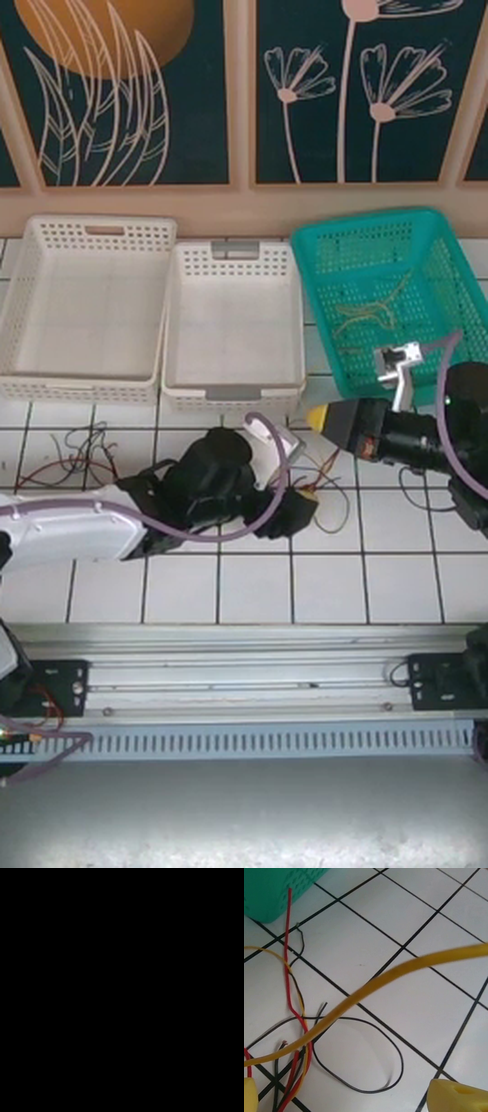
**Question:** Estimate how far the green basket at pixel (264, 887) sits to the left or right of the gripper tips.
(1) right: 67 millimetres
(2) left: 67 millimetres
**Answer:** 2

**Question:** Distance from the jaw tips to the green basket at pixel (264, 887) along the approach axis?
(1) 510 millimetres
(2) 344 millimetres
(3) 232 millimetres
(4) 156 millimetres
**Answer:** 4

